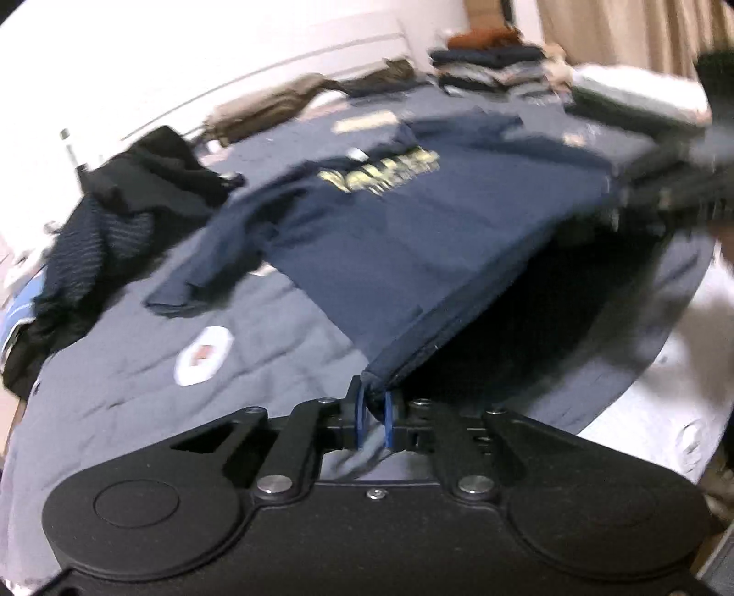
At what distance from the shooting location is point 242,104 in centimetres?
137.1

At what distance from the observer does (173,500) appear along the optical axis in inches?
1.94

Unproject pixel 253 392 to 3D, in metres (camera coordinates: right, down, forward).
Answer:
(-0.106, 0.077, 0.278)

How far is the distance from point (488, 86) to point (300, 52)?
1253mm

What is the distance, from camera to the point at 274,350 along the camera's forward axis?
31.3 cm

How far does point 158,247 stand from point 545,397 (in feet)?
2.14

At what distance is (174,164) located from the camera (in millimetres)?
602

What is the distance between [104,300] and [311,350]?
464mm

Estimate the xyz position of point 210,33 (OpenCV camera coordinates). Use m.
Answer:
(-0.906, -1.468, 1.280)

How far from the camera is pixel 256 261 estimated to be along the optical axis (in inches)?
16.98

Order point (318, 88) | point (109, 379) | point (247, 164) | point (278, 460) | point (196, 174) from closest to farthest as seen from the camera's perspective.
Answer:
point (278, 460), point (109, 379), point (196, 174), point (247, 164), point (318, 88)

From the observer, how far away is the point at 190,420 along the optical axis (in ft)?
0.86

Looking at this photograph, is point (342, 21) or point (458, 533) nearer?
point (458, 533)

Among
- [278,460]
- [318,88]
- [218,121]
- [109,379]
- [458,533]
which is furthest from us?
[318,88]

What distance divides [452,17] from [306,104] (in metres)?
1.34

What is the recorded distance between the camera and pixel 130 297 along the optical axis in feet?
1.58

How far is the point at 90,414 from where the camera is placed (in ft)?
0.93

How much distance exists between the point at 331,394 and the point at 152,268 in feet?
1.61

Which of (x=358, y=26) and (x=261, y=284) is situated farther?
(x=358, y=26)

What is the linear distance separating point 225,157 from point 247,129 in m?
0.22

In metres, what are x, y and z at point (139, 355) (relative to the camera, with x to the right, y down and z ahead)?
(-0.295, 0.064, 0.353)

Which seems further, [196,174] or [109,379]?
[196,174]

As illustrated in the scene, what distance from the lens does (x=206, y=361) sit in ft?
1.04
